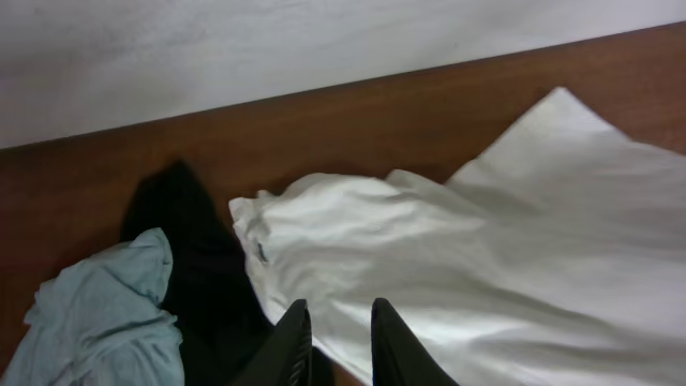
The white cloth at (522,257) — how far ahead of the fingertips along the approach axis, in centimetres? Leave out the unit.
18.2
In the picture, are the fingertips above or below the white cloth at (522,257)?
below
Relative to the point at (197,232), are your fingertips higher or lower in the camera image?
lower
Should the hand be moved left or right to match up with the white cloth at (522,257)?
right
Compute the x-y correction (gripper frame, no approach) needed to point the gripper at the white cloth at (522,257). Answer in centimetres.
right by 16.0 and down by 11.5
